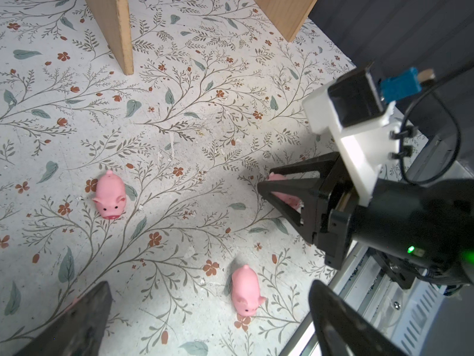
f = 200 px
> need width of the pink pig at [109, 199]
I need it in inches. Number only.
1.3
